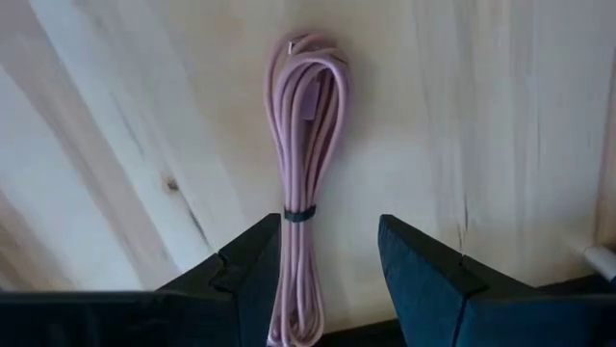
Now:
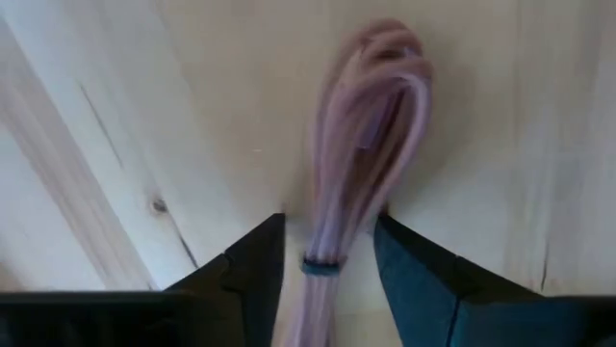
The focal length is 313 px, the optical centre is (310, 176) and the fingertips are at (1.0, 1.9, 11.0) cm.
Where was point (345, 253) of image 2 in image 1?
[312, 202]
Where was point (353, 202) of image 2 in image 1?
[310, 162]
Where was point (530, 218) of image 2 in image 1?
[448, 174]
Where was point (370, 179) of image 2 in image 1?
[319, 142]
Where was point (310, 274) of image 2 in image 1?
[289, 221]
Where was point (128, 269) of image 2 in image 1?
[147, 240]
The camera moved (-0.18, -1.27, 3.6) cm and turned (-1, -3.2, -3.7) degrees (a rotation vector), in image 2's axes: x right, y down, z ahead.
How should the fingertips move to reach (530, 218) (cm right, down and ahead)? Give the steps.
Match in image 1: (448, 174)
Lens distortion: small
Corrected for the turn = (448, 174) rotated by (1, 3.2, 3.7) degrees = (469, 178)
Parallax in x = 469 − 530 = -61 px
Pixels from centre = 469 − 310 = 159 px
Depth = (focal length × move right − pixels from centre × move ahead) ÷ parallax = (313 × (-0.18) − 159 × 3.6) ÷ (-61) = (-56.34 − 572.4) ÷ (-61) = -628.74 ÷ (-61) = 10.3 cm
Right of the camera ≈ 7.4 cm
Down from the camera ≈ 1.4 cm
From the fingertips = (right, down, depth) − fingertips = (7.4, 1.4, 10.3) − (1.0, 1.9, 11.0) = (6.4, -0.5, -0.7) cm
Between the fingers? no
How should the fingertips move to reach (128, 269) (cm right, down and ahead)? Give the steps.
Match in image 1: (147, 240)
Lens distortion: small
Corrected for the turn = (147, 240) rotated by (1, 3.2, 3.7) degrees = (166, 223)
Parallax in y = 223 − 269 = -46 px
Pixels from centre = 223 − 176 = 47 px
Depth = (focal length × move down − pixels from centre × move ahead) ÷ parallax = (313 × (-1.27) − 47 × 3.6) ÷ (-46) = (-397.51 − 169.2) ÷ (-46) = -566.71 ÷ (-46) = 12.3 cm
Right of the camera = (x − centre x) × depth ÷ focal length = (128 − 310) × 12.3 ÷ 313 = -7.2 cm
Down from the camera = (y − centre y) × depth ÷ focal length = (269 − 176) × 12.3 ÷ 313 = 3.7 cm
From the fingertips = (right, down, depth) − fingertips = (-7.2, 3.7, 12.3) − (1.0, 1.9, 11.0) = (-8.2, 1.8, 1.3) cm
Between the fingers? no
